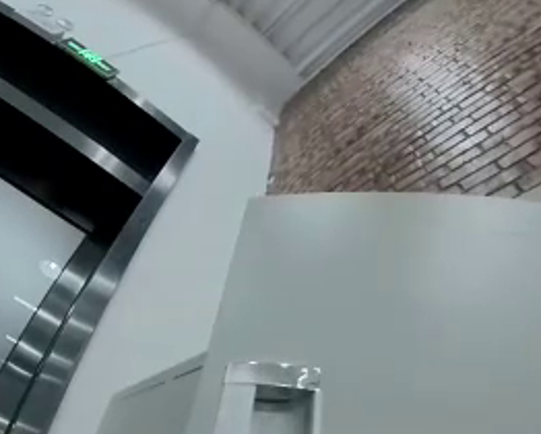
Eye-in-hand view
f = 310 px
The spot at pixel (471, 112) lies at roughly 1.10 metres from the camera.
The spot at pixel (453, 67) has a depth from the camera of 1.43 metres.
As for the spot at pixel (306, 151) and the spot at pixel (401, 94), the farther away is the spot at pixel (306, 151).
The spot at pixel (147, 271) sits 0.98 metres from the camera.
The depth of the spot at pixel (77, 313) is 0.71 metres.
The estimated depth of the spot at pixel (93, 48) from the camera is 1.70 metres.
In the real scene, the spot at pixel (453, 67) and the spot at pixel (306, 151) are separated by 0.93 metres, point to point.
